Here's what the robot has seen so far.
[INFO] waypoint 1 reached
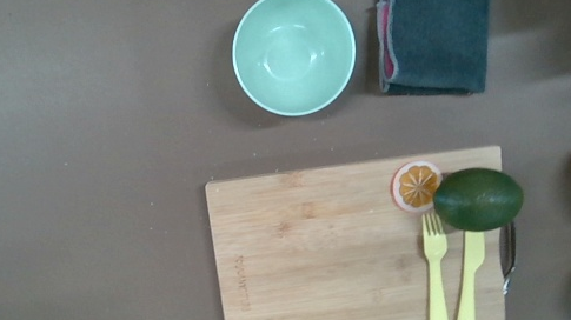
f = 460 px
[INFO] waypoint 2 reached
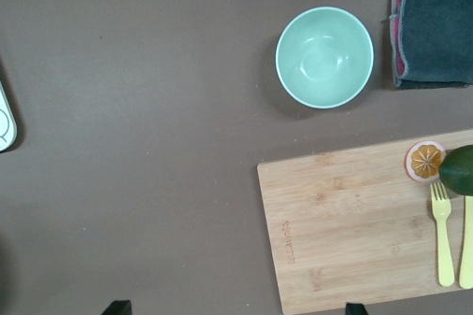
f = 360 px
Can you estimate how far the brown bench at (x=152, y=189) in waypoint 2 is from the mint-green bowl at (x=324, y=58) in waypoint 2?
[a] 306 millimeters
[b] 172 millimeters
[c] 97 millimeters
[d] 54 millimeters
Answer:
[a]
